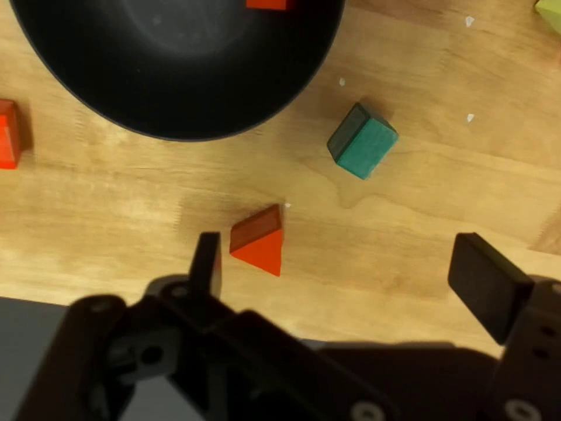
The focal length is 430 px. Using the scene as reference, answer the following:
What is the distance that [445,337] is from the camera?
1.485 ft

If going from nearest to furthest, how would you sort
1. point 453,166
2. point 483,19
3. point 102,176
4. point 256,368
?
point 256,368 < point 483,19 < point 102,176 < point 453,166

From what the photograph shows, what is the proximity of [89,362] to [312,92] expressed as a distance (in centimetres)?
26.3

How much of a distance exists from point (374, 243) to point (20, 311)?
0.333 m

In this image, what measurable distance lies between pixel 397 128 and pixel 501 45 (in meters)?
0.088

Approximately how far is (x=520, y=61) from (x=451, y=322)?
0.254 meters

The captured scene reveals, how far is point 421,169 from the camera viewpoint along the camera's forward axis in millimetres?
352

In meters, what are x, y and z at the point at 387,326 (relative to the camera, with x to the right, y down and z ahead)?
(0.107, 0.117, 0.437)

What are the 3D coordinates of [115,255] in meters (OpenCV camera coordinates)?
(-0.144, 0.039, 0.368)

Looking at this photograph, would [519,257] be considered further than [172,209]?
Yes

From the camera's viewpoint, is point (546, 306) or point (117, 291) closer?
point (546, 306)

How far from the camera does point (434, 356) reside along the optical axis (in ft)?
0.307

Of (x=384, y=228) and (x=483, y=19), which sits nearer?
(x=483, y=19)

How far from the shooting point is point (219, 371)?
9.4cm

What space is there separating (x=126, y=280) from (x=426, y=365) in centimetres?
33.9

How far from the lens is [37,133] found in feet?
1.017

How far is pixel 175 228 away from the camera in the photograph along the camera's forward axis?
360mm

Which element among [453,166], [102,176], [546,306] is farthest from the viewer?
[453,166]

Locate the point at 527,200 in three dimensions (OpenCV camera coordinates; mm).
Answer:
(211, -9, 375)

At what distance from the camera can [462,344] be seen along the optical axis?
1.506ft

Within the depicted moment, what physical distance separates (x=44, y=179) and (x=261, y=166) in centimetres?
17.0

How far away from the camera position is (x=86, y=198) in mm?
339

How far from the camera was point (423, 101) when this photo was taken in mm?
324
